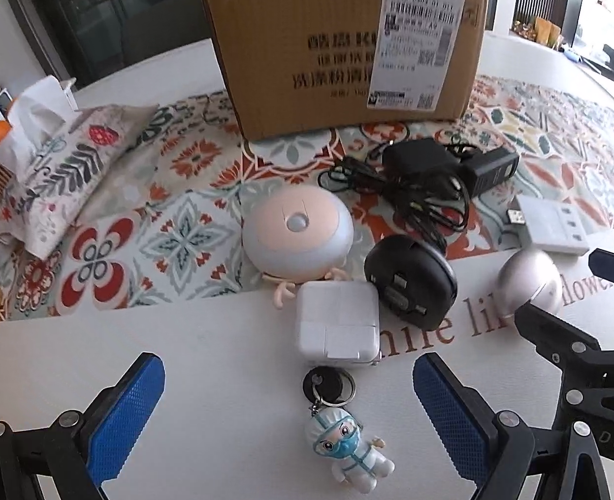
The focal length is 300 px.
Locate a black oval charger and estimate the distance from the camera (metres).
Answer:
(410, 279), 0.143 metres

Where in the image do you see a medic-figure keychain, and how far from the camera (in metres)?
[349,447], 0.121 metres

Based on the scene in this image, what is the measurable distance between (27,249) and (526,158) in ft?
1.656

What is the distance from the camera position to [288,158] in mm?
263

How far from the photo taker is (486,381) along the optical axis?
0.152 meters

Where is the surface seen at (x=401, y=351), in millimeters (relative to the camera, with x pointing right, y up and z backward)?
(57, -60, -169)

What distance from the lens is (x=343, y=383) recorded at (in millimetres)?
162

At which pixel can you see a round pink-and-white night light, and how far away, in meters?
[297,232], 0.179 meters

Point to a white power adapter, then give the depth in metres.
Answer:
(338, 325), 0.152 metres

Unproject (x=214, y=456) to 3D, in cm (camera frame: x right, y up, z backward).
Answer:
(-5.3, -12.0, -14.2)

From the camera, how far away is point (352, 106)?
0.844 ft

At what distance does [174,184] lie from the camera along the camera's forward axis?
0.260m

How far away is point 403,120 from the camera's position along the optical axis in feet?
0.911

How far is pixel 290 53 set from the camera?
8.10 inches

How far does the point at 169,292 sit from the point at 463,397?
194 millimetres

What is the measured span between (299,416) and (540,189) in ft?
0.959

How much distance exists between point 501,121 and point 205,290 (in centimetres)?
37.0

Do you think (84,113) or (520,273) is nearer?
(520,273)

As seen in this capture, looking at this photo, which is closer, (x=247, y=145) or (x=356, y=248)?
(x=356, y=248)

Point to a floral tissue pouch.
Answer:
(61, 171)

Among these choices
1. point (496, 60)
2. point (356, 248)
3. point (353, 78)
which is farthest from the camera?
point (496, 60)

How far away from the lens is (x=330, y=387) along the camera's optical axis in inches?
6.13

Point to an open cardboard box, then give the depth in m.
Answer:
(341, 48), 0.206 m
